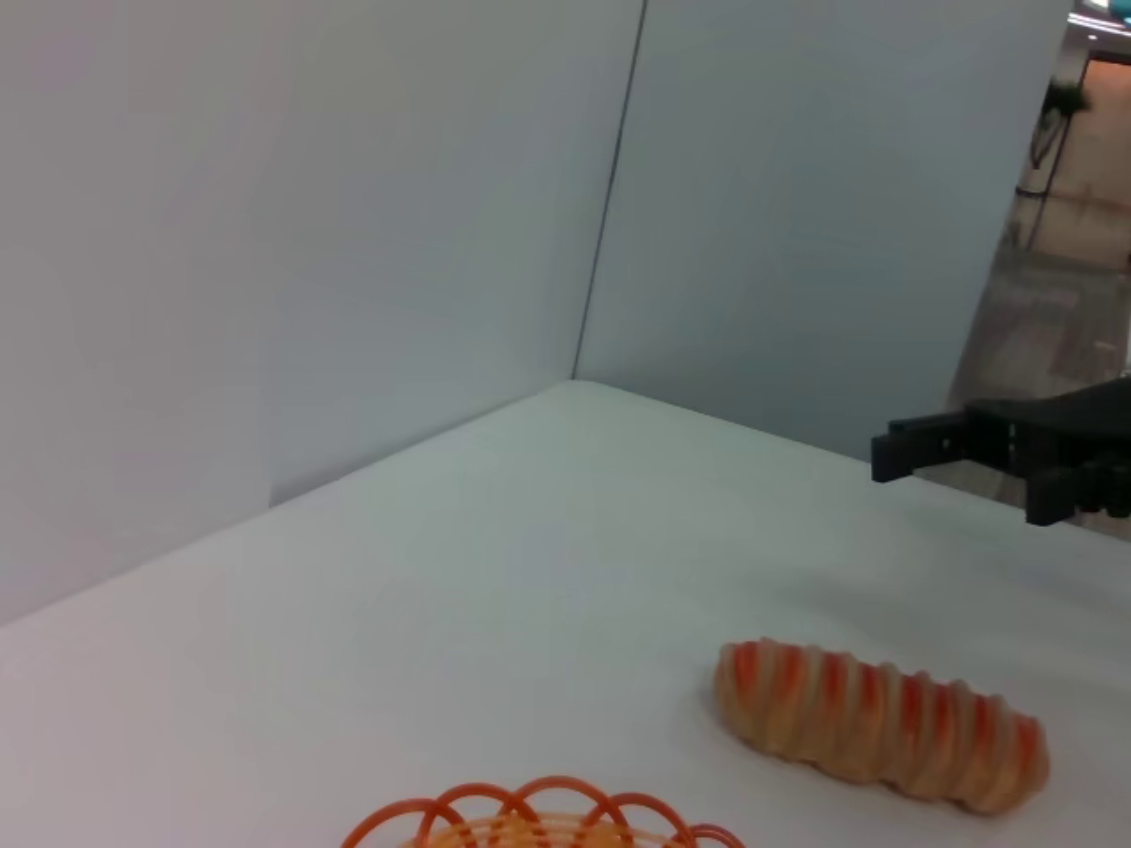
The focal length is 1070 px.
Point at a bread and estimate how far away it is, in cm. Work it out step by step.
Pixel: (879, 721)
Edge pixels: (867, 784), (895, 666)
Size in pixels = sqrt((895 - 867)**2 + (784 - 666)**2) = 121 px
Physical size ~ 5.1 cm
Depth = focal length * physical size / size in pixels = 1070 * 5.1 / 121 = 45.1 cm
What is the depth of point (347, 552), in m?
0.566
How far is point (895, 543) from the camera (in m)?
0.694
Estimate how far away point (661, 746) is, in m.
0.451
